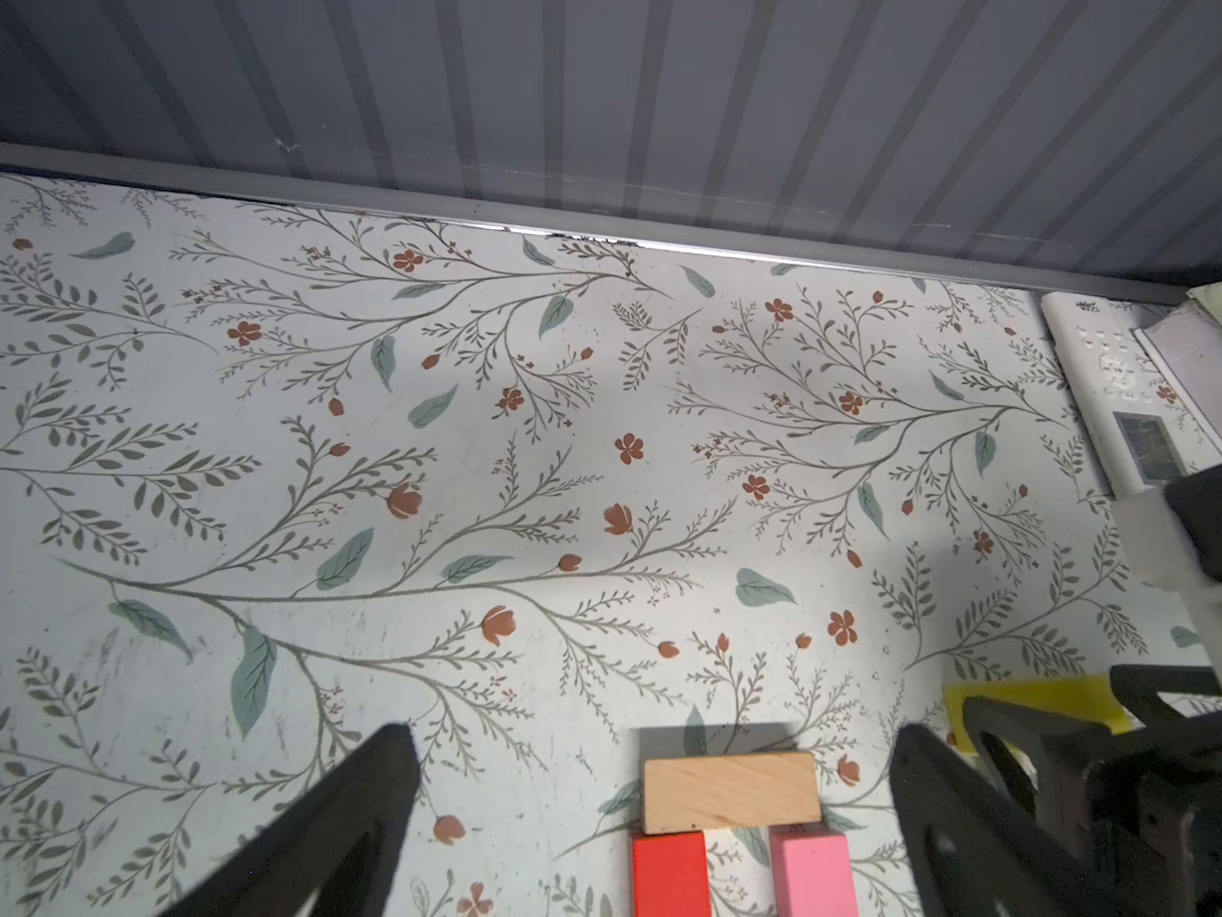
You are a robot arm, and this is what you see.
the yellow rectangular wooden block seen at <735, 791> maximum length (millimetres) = 74
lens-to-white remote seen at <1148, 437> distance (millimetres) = 335
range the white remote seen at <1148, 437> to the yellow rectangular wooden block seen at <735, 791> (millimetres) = 344
